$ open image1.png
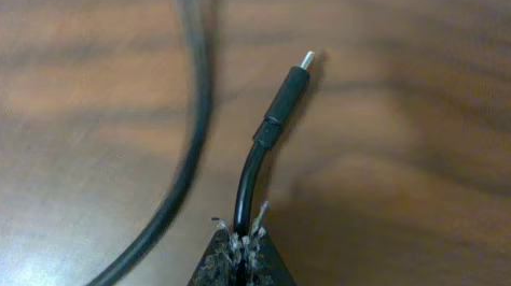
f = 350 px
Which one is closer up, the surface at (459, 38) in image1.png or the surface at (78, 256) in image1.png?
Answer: the surface at (78, 256) in image1.png
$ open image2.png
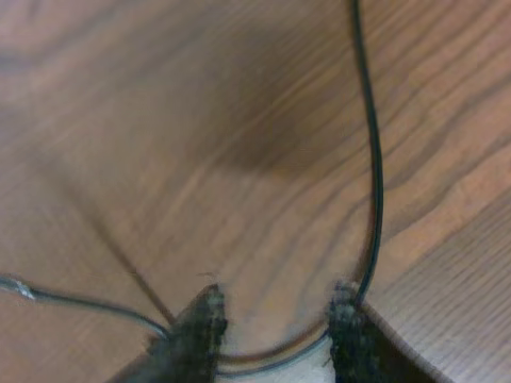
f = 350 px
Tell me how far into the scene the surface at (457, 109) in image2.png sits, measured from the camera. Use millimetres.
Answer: 192 millimetres
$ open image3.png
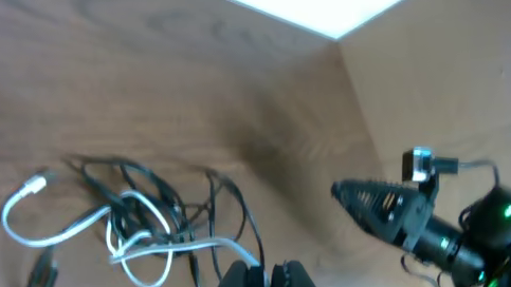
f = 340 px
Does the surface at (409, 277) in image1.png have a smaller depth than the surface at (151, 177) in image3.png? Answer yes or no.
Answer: yes
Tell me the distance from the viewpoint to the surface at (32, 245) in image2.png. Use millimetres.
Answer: 231 millimetres
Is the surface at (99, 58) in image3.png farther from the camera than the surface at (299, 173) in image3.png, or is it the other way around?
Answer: the surface at (299, 173) in image3.png
